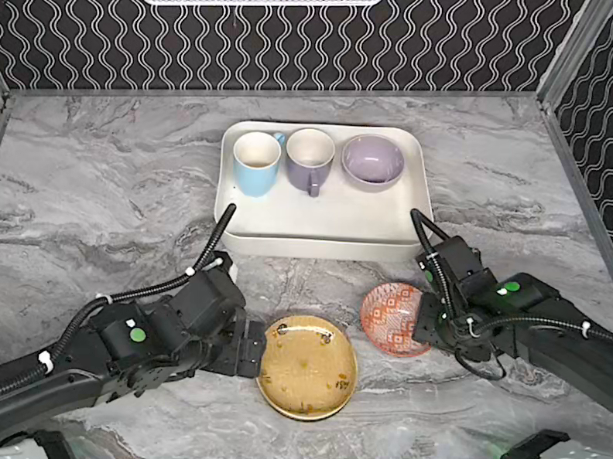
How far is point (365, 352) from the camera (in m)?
0.881
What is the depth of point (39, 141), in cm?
115.1
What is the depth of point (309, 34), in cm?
116.0
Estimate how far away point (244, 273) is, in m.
0.973
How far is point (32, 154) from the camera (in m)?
1.129
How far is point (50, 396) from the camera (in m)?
0.497
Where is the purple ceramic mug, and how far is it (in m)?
(310, 150), 1.084 m
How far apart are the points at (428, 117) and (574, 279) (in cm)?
40.4
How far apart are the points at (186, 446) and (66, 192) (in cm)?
49.5
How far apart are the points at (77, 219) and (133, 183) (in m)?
0.120
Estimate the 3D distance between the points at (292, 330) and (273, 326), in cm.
3.4
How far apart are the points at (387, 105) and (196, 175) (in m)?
0.430
